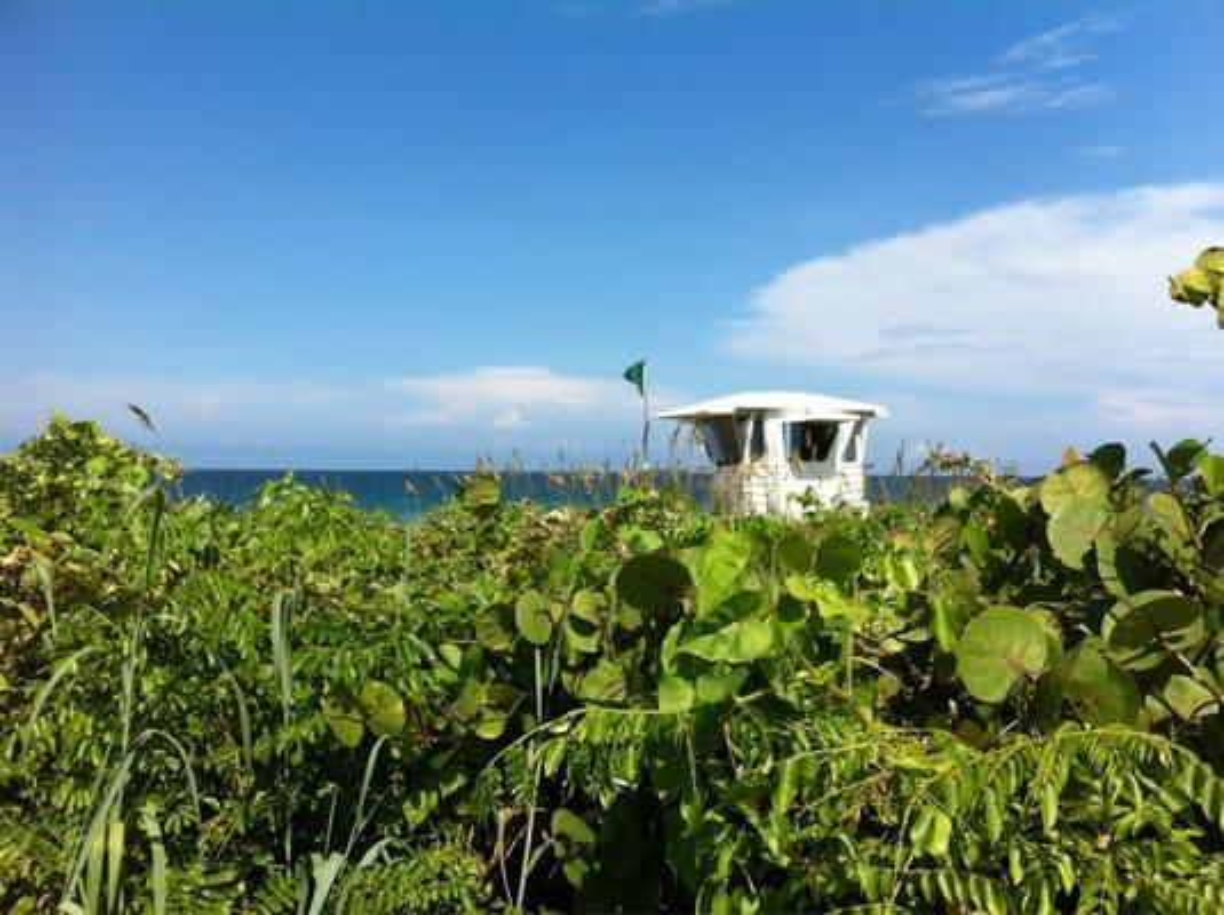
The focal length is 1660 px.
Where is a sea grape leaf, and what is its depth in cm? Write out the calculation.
Location: (1000, 653)
Edges: (966, 687), (1035, 618)
Span in the image = √((1035 - 966)² + (687 - 618)²) = 98 px
Physical span ≈ 18.9 cm
Depth = focal length · physical span / span in the image = 1660 · 18.9 / 98 = 320.1 cm
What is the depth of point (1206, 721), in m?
3.262
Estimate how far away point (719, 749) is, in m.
3.259
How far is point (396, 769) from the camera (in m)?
3.537
